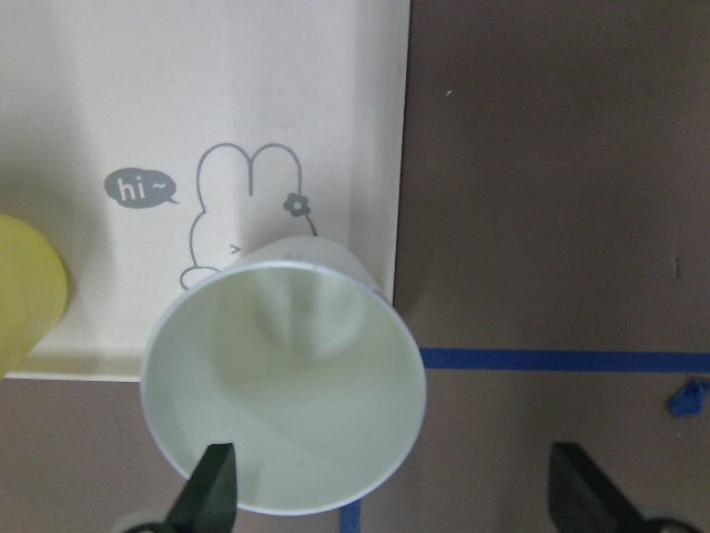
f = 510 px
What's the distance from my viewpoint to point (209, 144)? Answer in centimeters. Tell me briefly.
About 20.2cm from the camera.

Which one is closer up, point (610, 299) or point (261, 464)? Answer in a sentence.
It's point (261, 464).

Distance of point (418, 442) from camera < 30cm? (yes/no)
Yes.

